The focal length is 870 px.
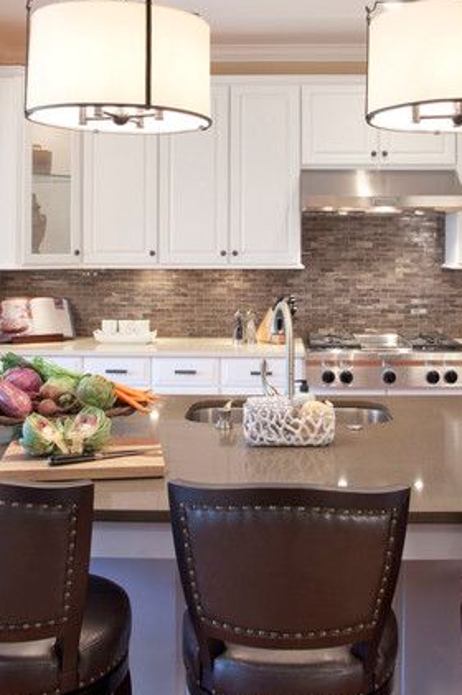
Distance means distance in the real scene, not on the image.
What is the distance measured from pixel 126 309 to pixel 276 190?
124cm

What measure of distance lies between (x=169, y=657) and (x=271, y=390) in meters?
0.74

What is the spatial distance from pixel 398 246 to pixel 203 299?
126 cm

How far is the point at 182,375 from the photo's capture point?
4908mm

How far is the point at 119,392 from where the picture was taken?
280cm

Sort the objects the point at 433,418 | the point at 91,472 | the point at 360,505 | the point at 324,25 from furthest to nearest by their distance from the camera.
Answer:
the point at 324,25 > the point at 433,418 > the point at 91,472 > the point at 360,505

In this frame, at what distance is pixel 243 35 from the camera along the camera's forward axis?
16.4ft

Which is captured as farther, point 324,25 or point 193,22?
point 324,25

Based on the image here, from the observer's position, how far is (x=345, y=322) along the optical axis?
5.42 m

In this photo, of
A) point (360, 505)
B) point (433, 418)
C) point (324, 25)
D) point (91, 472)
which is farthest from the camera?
point (324, 25)

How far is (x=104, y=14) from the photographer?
196 centimetres

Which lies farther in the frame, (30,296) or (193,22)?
(30,296)

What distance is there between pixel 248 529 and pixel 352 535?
7.3 inches

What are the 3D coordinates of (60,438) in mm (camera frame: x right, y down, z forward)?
(-402, 208, 2143)

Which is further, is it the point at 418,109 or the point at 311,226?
the point at 311,226

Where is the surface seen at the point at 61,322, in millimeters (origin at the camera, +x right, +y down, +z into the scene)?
(-1026, -166, 5417)

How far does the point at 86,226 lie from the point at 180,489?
12.2 ft

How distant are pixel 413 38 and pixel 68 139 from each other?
11.3 feet

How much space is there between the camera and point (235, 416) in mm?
2821

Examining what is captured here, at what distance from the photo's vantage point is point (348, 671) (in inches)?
68.0

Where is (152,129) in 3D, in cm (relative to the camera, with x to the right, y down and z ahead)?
(-22, -62, 244)

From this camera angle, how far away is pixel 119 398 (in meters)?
2.79

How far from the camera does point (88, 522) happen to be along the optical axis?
168 centimetres
